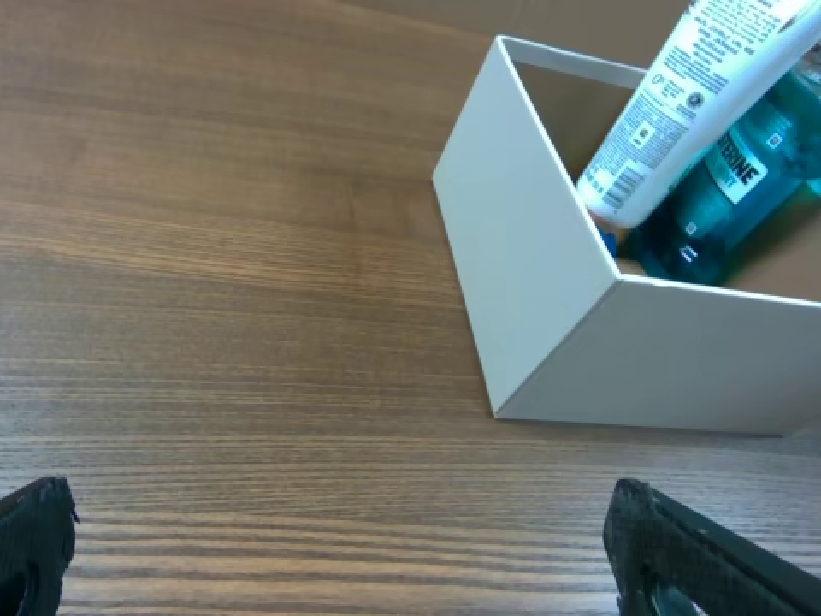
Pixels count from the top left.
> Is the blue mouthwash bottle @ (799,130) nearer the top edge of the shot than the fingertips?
yes
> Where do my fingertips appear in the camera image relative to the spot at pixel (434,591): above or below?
above
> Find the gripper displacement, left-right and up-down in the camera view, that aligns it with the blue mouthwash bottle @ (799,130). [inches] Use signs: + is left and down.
[-9.1, -1.2]
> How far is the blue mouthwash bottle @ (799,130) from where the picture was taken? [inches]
11.0
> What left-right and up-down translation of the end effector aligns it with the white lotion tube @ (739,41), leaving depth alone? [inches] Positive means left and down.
[-7.7, -2.8]
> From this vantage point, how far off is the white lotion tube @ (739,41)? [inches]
10.7
